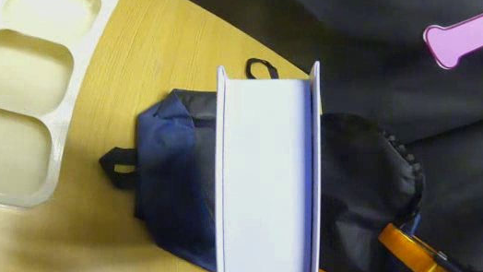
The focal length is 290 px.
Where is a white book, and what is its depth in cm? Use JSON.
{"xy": [268, 108], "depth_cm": 11.7}
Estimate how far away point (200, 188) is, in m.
0.393
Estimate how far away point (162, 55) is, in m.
0.442
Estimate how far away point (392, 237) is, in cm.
29.1
